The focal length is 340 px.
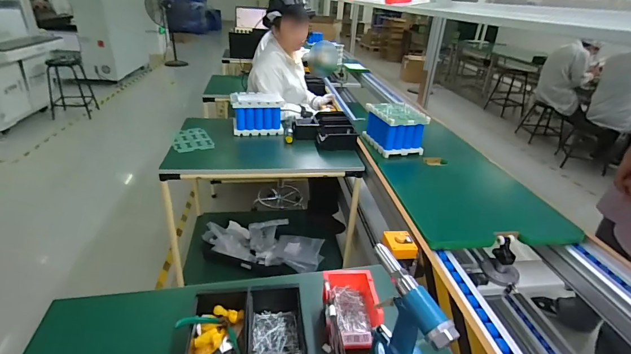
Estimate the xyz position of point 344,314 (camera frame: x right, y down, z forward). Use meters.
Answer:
(0.062, 0.293, 0.728)

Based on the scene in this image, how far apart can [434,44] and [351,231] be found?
142.8cm

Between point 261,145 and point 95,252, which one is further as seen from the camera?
point 95,252

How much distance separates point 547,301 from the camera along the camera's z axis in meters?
2.298

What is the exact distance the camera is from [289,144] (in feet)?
5.787

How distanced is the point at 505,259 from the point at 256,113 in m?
1.260

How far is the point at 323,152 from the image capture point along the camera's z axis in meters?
1.670

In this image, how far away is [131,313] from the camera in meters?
0.813

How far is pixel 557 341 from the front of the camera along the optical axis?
125.1 centimetres

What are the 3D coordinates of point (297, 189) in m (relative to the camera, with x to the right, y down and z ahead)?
(-0.149, 0.099, 2.769)

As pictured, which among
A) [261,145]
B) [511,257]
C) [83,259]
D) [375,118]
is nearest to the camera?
[511,257]

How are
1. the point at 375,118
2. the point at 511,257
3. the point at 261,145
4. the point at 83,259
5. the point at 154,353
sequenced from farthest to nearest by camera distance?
the point at 83,259 > the point at 261,145 > the point at 375,118 > the point at 511,257 > the point at 154,353

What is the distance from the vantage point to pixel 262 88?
1890 millimetres

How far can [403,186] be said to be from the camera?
1.610 meters

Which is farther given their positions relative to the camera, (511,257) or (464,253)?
(464,253)

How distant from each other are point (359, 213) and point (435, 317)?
1438 mm

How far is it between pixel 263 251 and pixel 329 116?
836 mm

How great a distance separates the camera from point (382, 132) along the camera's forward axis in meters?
1.514

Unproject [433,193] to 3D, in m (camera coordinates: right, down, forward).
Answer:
(0.540, 0.073, 1.558)

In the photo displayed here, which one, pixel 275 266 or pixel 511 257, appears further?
pixel 275 266

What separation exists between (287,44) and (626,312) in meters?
1.832

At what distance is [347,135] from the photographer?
1.689 m

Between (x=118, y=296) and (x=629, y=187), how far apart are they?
1.866 metres
